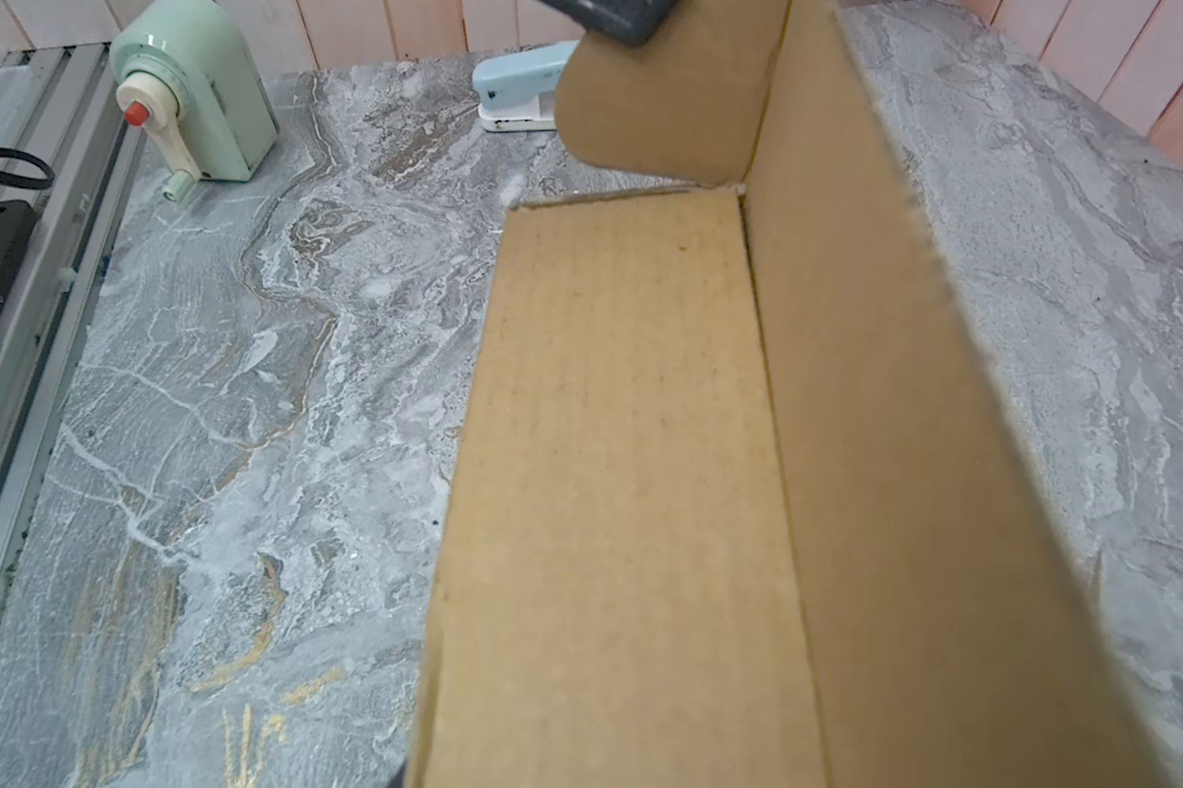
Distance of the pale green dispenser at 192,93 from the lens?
14.8 in.

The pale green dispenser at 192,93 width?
3.2 in.

